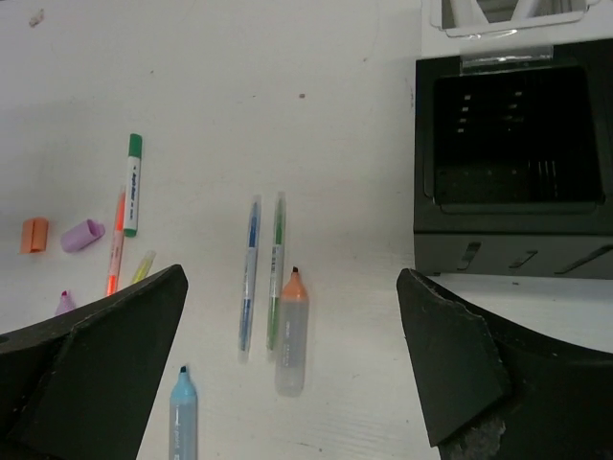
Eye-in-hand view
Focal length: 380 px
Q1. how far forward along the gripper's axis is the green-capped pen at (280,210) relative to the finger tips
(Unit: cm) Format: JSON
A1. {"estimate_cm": 16.6}

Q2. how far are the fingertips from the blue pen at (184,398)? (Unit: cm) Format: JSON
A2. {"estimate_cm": 24.4}

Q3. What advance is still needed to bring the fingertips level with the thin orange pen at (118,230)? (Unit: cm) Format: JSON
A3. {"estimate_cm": 18.0}

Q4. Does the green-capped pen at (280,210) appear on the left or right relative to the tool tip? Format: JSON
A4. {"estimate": "left"}

